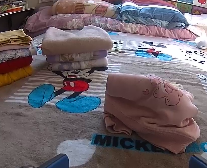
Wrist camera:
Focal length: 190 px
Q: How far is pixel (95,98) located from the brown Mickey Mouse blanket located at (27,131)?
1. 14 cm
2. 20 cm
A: 2
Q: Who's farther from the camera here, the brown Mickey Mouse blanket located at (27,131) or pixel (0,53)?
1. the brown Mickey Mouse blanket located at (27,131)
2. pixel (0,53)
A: 2
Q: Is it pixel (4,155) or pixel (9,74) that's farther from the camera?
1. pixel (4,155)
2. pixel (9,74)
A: 2
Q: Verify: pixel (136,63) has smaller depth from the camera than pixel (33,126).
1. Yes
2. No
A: 2
